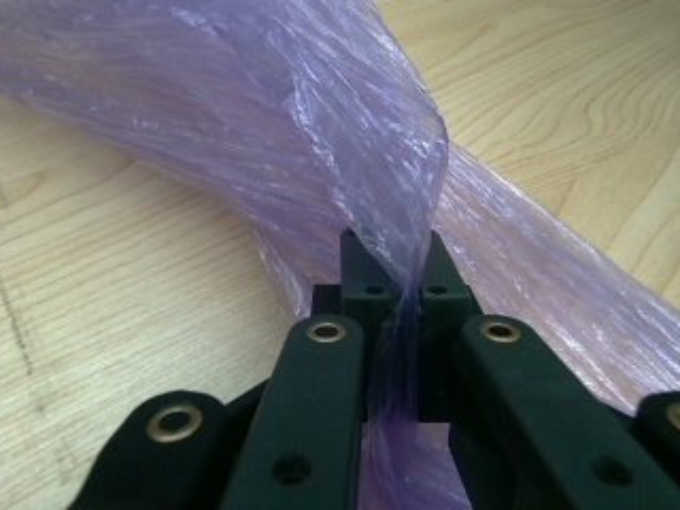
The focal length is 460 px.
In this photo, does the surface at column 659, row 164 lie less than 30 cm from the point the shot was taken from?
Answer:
Yes.
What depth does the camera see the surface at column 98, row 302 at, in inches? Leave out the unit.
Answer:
5.0
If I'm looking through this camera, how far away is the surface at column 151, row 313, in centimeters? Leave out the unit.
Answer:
12.8
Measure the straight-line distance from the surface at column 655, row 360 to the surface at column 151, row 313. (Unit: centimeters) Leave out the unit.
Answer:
13.6
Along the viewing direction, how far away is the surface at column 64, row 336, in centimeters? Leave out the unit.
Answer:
12.2
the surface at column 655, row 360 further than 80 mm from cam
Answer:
Yes.
